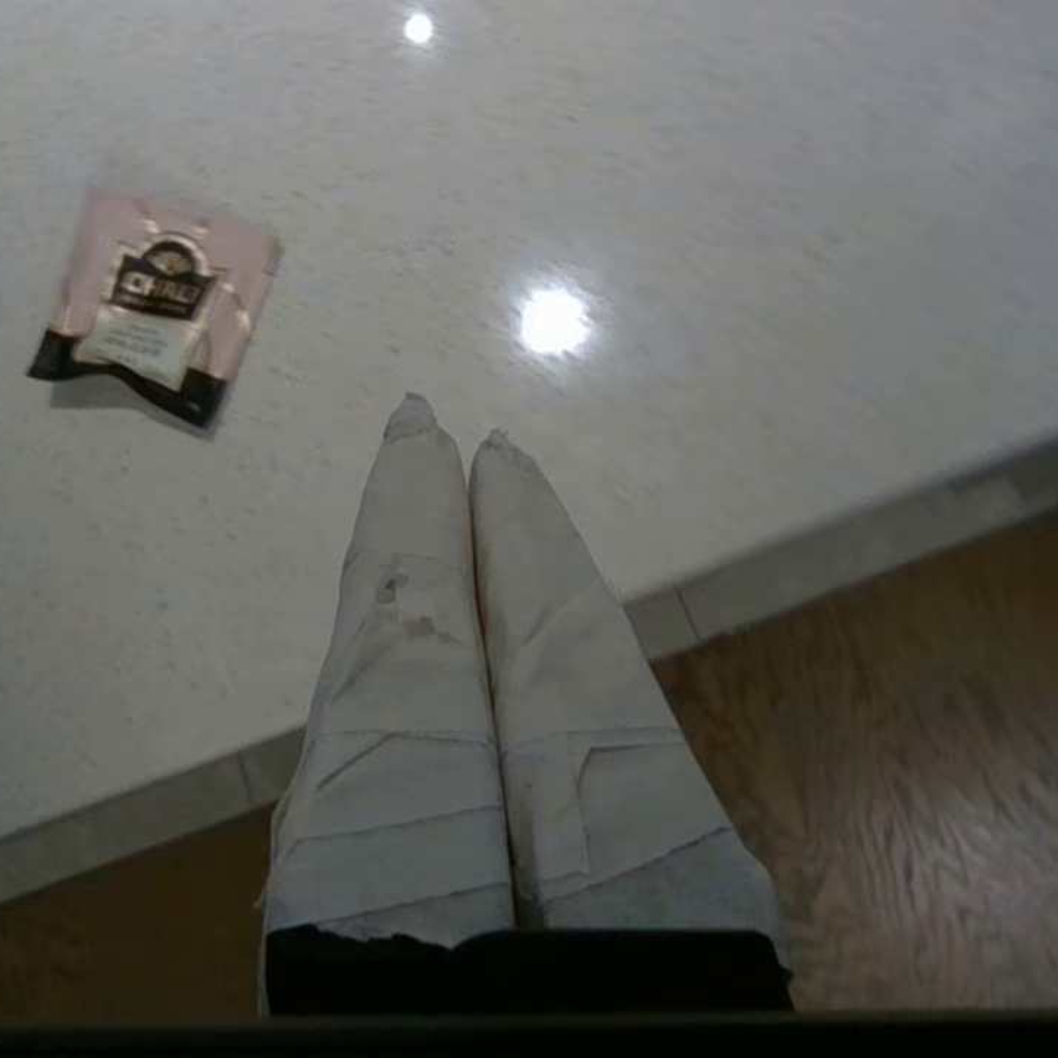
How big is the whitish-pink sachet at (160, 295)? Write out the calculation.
Physical span ≈ 8.5 cm
Opposite edges: (130, 385), (191, 207)
Apparent span = √((191 - 130)² + (385 - 207)²) = 188 px
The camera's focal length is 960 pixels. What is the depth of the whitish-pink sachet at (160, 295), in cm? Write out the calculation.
Depth = focal length × physical span / apparent span = 960 × 8.5 / 188 = 43.4 cm
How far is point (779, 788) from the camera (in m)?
1.111
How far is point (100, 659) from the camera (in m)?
0.398
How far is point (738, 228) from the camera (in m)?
0.364
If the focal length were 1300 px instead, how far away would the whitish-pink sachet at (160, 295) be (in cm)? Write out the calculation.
Depth = focal length × physical span / apparent span = 1300 × 8.5 / 188 = 58.8 cm
